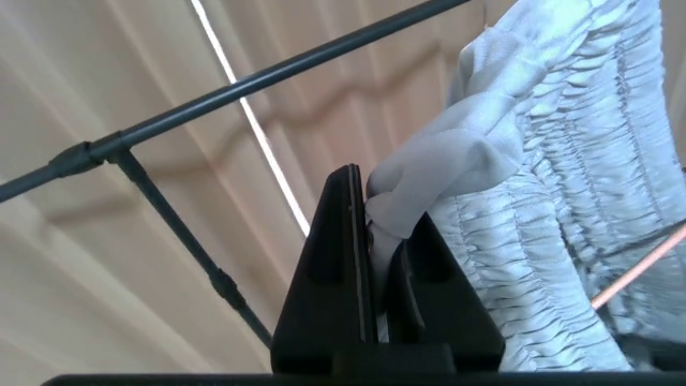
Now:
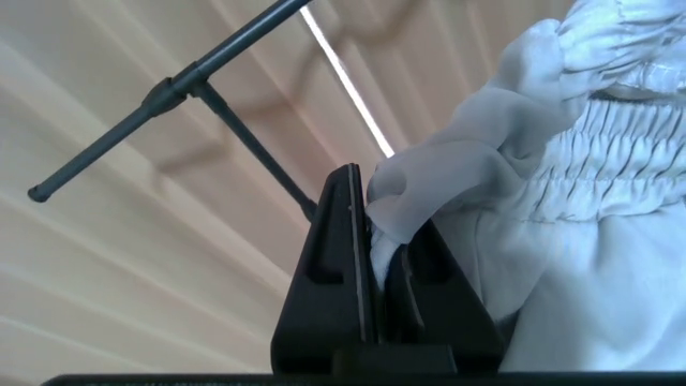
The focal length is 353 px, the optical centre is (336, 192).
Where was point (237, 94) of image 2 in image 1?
[156, 154]
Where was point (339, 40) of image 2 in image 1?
[267, 121]
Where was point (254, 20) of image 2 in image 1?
[188, 104]
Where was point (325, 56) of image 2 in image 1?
[252, 131]
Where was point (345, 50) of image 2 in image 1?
[272, 129]
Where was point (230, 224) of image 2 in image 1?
[126, 282]
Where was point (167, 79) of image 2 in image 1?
[85, 144]
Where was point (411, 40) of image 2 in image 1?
[332, 128]
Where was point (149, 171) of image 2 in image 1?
[36, 220]
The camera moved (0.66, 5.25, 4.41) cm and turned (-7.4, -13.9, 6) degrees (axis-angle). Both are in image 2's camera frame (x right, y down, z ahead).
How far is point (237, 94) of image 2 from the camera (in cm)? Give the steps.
Same point in image 1: (156, 154)
Lens distortion: small
With the camera's turn undone = (156, 154) rotated by (7.4, 13.9, -6) degrees = (247, 126)
Parallax in y = 126 - 94 = 32 px
Pixels from centre = 126 - 192 = -66 px
Depth = (focal length * move down - pixels from centre * move ahead) / parallax = (353 * 5.25 - (-66) * 4.41) / 32 = (1853.25 - (-291.06)) / 32 = 2144.31 / 32 = 67.0 cm
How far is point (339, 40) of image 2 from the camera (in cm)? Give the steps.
Same point in image 1: (267, 121)
Lens distortion: small
With the camera's turn undone = (267, 121) rotated by (7.4, 13.9, -6) degrees = (343, 77)
Parallax in y = 77 - 40 = 37 px
Pixels from centre = 77 - 192 = -115 px
Depth = (focal length * move down - pixels from centre * move ahead) / parallax = (353 * 5.25 - (-115) * 4.41) / 37 = (1853.25 - (-507.15)) / 37 = 2360.4 / 37 = 63.8 cm
